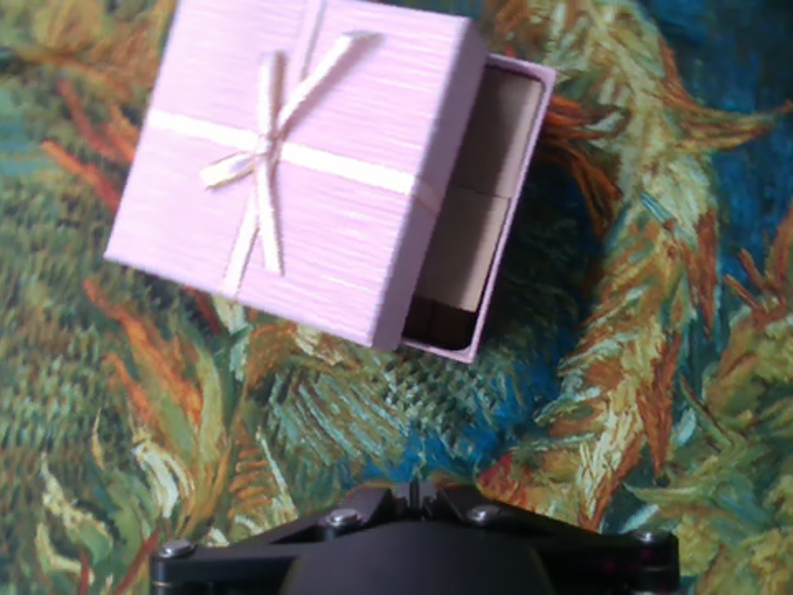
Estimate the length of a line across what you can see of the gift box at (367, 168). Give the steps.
Real size ≈ 18.7 cm
Endpoints: (149, 110), (513, 208)
Apparent size = √((513 − 149)² + (208 − 110)²) = 377 px
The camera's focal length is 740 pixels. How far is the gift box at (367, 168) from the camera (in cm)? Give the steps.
Distance from the camera = focal length × real size ÷ apparent size = 740 × 18.7 ÷ 377 = 36.7 cm
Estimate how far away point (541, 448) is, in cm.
42.3
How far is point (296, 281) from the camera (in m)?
0.342
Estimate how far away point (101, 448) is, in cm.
44.1
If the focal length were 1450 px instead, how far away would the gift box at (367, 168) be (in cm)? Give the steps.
Distance from the camera = focal length × real size ÷ apparent size = 1450 × 18.7 ÷ 377 = 71.9 cm
